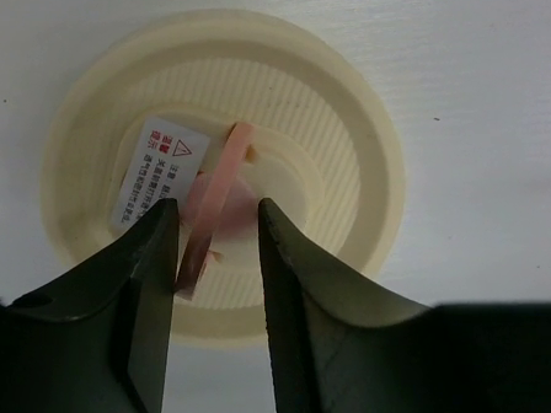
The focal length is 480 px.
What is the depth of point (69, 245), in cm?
16.2
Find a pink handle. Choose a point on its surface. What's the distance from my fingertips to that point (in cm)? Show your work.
Where the fingertips would meet: at (215, 211), depth ≈ 14.9 cm
Pink handle: at (237, 143), depth ≈ 14.2 cm
Ahead = object depth - fingertip depth = 14.2 - 14.9 = -0.7 cm
Right of the fingertips ≈ 0.6 cm
Down from the fingertips ≈ -2.1 cm
Total distance = √(ahead² + right² + down²) = √((-0.7)² + 0.6² + (-2.1)²) = 2.3 cm
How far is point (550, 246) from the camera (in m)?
0.175
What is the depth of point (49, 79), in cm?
15.5
